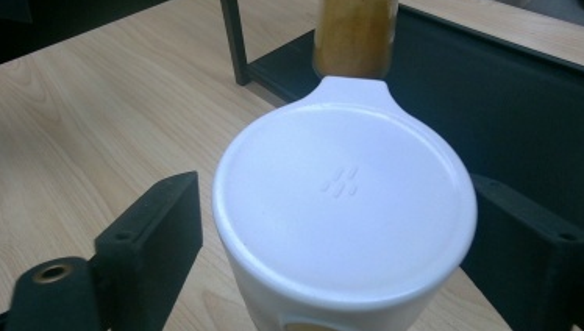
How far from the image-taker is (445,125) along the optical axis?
0.307m

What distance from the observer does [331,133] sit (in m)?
0.090

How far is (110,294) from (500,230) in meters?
0.085

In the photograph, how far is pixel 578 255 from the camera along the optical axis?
6.5 centimetres

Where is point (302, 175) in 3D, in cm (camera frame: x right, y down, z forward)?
(0.2, 0.2, 8.2)

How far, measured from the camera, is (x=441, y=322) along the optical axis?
0.201 m

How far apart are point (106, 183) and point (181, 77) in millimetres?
152

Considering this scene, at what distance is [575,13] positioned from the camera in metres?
1.663

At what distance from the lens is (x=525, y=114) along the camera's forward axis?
0.314 meters

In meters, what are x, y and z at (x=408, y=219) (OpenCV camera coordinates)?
(0.026, 0.012, 0.075)

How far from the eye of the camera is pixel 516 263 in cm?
7.4

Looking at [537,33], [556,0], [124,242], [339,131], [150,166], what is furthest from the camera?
[556,0]

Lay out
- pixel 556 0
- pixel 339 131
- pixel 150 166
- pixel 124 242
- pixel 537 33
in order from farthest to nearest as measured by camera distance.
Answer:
pixel 556 0 → pixel 537 33 → pixel 150 166 → pixel 339 131 → pixel 124 242

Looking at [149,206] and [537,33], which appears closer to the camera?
[149,206]

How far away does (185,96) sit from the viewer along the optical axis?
346mm

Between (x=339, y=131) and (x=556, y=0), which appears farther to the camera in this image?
(x=556, y=0)

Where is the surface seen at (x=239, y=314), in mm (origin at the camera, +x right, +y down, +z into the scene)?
(-32, 92, 208)

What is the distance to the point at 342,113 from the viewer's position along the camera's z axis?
3.70 inches

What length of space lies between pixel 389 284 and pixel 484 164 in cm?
25.1

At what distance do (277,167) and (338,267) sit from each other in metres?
0.028

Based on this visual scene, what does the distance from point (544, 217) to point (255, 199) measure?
64 mm

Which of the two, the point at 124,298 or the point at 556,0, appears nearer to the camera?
the point at 124,298

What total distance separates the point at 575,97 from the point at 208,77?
0.369 meters
